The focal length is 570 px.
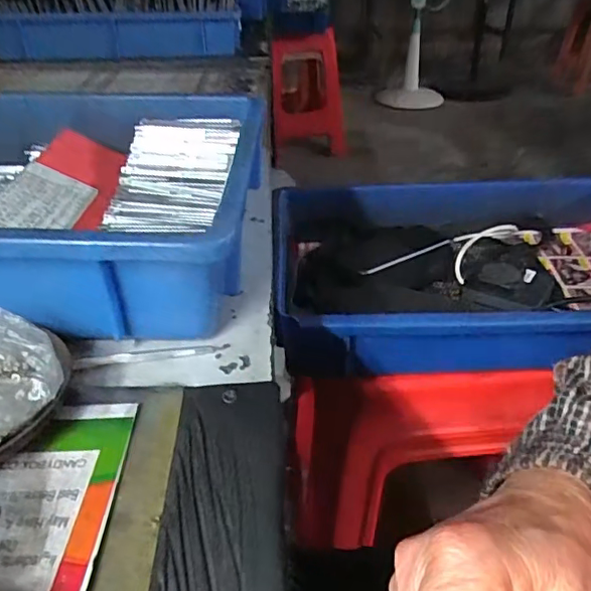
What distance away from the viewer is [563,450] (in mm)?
235

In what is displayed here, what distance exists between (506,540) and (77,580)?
0.159 m

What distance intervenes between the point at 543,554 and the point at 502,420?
38.3 cm

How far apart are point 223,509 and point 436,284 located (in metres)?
0.456

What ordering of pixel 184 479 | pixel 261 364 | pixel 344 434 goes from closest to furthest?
1. pixel 184 479
2. pixel 261 364
3. pixel 344 434

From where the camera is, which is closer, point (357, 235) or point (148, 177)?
point (148, 177)

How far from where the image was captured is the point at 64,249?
29.4 centimetres

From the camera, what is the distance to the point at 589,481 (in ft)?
0.725

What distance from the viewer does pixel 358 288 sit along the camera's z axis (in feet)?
1.830

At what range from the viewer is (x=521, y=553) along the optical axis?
181mm

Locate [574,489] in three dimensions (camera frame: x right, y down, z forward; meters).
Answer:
(0.108, 0.075, 0.215)

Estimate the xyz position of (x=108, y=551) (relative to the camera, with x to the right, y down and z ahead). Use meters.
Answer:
(-0.075, 0.103, 0.229)

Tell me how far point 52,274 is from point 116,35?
32.85 inches

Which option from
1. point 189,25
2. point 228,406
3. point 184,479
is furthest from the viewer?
point 189,25

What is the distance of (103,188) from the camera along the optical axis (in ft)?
1.589

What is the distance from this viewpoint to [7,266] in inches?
12.15

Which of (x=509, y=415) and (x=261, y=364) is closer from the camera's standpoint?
(x=261, y=364)

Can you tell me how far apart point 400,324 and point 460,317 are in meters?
0.051

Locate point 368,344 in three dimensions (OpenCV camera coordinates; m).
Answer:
(0.063, 0.042, 0.483)

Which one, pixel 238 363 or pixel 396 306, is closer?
pixel 238 363

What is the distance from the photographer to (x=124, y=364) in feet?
1.074

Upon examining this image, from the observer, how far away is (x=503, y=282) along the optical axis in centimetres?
55.4

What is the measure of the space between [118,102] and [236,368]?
1.034 feet
